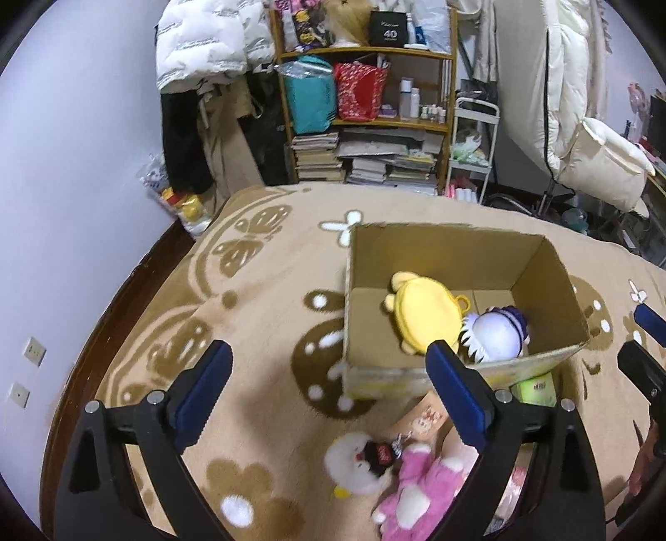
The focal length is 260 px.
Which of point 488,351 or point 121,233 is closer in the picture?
point 488,351

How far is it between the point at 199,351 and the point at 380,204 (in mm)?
394

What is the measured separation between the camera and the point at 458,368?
0.272ft

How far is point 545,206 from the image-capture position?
838mm

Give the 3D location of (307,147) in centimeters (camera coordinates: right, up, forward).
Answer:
(-9.3, 52.2, 99.3)

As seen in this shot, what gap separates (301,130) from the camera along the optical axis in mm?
934

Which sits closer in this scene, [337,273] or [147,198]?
[337,273]

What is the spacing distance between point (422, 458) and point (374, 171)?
3.594 feet

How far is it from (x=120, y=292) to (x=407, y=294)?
1154 mm

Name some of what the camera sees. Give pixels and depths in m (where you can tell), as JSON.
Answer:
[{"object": "pink plush", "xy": [416, 487]}, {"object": "cardboard box", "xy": [457, 266], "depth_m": 0.278}, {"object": "yellow plush", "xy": [424, 309], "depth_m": 0.250}, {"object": "white plush", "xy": [354, 462], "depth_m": 0.176}, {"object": "beige patterned blanket", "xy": [258, 316], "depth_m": 0.310}, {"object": "cluttered bookshelf", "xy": [366, 104], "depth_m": 0.852}]

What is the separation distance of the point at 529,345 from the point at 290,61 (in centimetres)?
111.0

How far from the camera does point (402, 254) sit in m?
0.271

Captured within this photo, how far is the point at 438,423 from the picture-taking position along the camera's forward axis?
8.11 inches

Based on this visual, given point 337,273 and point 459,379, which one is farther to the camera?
point 337,273

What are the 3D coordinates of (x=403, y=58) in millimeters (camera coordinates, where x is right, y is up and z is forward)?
(331, 954, 816)

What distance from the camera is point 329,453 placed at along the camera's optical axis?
18.6 cm

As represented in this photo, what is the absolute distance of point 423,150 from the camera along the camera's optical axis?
3.306ft

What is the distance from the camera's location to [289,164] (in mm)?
1080
